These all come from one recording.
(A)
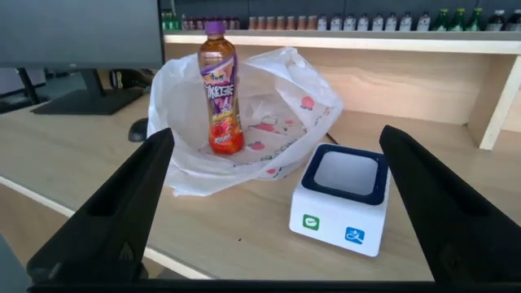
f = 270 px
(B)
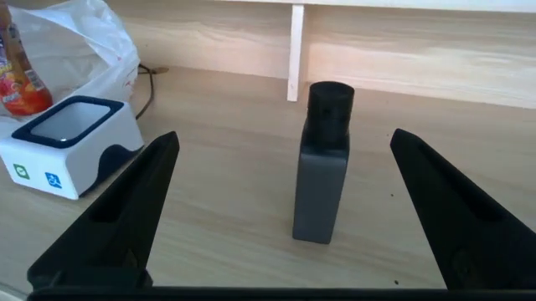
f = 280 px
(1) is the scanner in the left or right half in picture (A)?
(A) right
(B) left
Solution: (A)
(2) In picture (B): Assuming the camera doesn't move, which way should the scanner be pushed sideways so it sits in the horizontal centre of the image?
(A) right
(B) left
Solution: (A)
